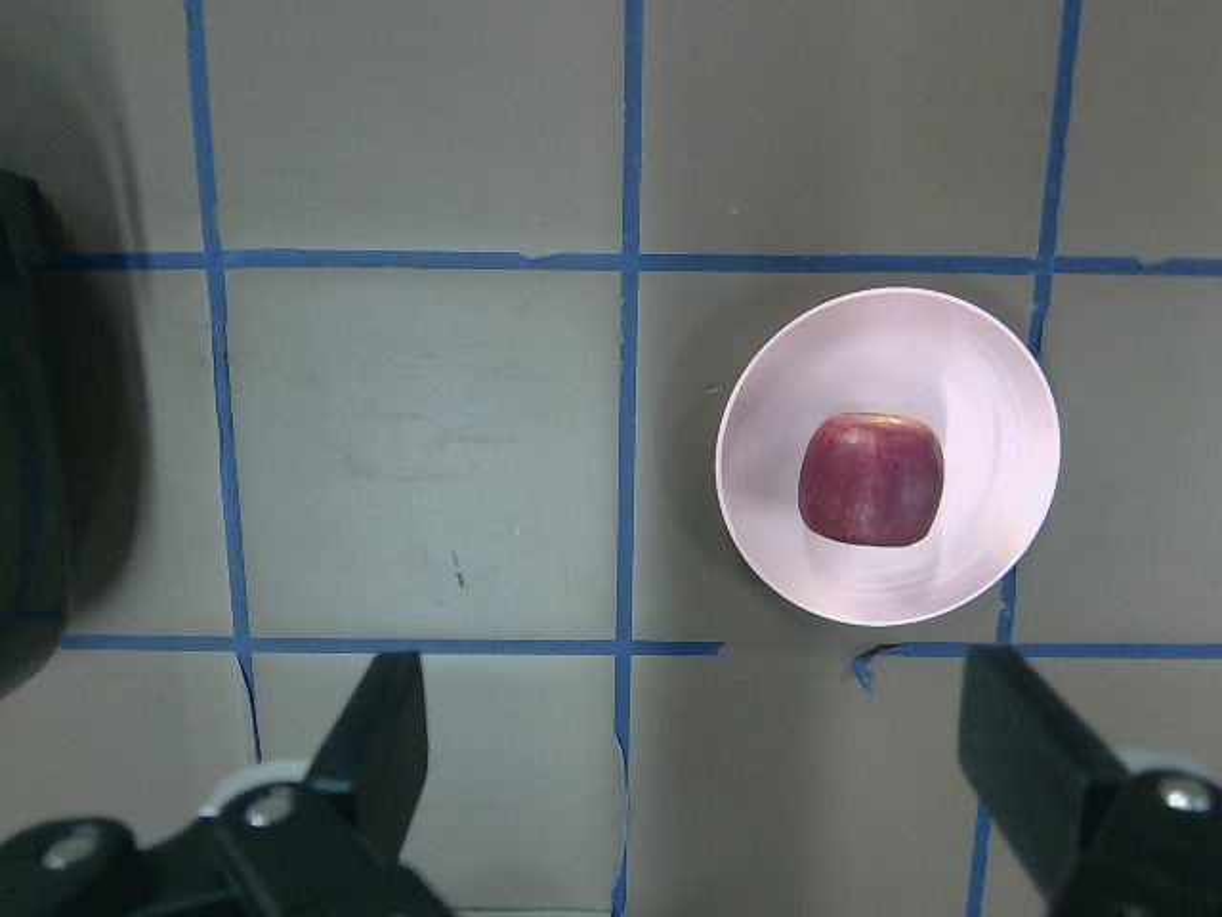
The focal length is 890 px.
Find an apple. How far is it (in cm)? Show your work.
Location: (871, 478)
Edge pixels: (801, 475), (942, 484)
Apparent span = sqrt((942 - 801)^2 + (484 - 475)^2) = 141 px
Physical span ≈ 7.3 cm
Distance from the camera = focal length * physical span / apparent span = 890 * 7.3 / 141 = 46.1 cm
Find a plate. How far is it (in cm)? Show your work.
Location: (963, 373)
Edge pixels: (715, 458), (1060, 458)
Apparent span = 1060 - 715 = 345 px
Physical span ≈ 19.5 cm
Distance from the camera = focal length * physical span / apparent span = 890 * 19.5 / 345 = 50.3 cm
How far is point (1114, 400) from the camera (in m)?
0.52
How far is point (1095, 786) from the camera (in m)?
0.11
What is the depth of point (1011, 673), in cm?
13.0
